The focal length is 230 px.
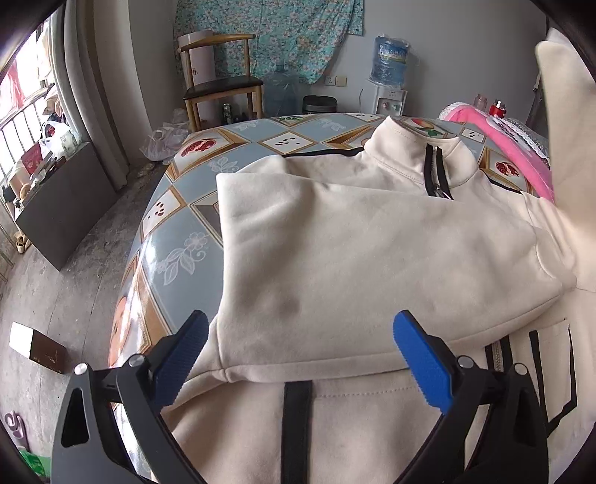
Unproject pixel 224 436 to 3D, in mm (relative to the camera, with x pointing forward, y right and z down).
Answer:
(98, -44, 111)

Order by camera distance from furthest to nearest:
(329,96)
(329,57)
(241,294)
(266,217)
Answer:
(329,96) → (329,57) → (266,217) → (241,294)

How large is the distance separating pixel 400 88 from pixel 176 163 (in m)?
1.703

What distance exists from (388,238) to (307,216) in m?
0.073

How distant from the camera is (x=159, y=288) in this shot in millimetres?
168

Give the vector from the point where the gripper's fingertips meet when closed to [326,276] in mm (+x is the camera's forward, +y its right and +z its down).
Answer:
(34, 20, -16)

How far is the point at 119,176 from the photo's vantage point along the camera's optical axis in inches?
39.05

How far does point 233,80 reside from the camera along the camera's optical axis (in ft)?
3.188

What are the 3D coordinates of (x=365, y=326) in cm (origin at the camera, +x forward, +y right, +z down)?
(14.0, 4.4, 5.0)

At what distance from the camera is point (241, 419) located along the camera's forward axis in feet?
0.352

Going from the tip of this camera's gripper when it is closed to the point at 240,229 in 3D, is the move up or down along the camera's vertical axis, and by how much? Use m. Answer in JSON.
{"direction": "up", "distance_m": 0.052}

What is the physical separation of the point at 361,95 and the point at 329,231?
1.870 meters

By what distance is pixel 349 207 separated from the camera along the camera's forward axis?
20.4cm

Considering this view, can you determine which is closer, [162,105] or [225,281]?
[225,281]

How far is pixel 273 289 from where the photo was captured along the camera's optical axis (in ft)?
0.508

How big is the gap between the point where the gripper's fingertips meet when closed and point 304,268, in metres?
0.043

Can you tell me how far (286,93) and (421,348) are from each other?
1.710 m

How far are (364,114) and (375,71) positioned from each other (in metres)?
1.405

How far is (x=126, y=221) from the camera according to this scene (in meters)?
0.893

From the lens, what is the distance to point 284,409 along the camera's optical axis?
4.44 inches

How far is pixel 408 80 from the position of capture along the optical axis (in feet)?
4.392

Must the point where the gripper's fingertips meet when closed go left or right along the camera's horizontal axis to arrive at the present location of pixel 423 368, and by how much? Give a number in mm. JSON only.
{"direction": "right", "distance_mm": 50}

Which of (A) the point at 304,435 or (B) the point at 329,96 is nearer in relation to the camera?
(A) the point at 304,435

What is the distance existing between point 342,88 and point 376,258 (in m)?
1.864

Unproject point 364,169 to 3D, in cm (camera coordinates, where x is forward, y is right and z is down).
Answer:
(26.6, 8.4, -10.2)

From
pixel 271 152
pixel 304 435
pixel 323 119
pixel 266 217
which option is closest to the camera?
pixel 304 435

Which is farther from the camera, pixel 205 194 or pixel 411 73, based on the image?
pixel 411 73
